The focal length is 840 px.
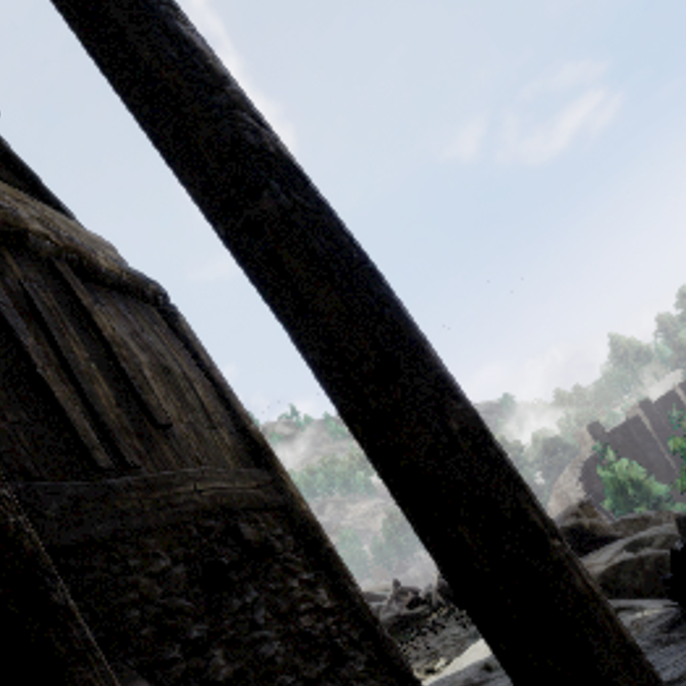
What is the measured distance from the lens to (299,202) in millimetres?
3204

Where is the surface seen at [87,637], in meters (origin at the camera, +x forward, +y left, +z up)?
(3.52, 1.12, -1.29)

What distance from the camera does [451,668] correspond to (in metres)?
10.9

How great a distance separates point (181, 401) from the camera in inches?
290

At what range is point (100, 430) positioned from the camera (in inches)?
225

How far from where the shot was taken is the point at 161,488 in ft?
19.4

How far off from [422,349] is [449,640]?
11616 millimetres

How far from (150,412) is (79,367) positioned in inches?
27.3

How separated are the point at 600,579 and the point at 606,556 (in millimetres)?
766

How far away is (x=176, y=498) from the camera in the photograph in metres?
6.04

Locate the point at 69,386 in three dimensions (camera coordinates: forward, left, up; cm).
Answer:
(576, 191, -30)

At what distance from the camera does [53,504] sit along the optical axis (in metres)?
4.56

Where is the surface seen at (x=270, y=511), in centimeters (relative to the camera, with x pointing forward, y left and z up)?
(779, 69, -160)

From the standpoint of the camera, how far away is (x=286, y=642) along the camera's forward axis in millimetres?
6237

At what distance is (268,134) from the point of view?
3.36 metres

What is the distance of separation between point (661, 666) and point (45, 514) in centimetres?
431
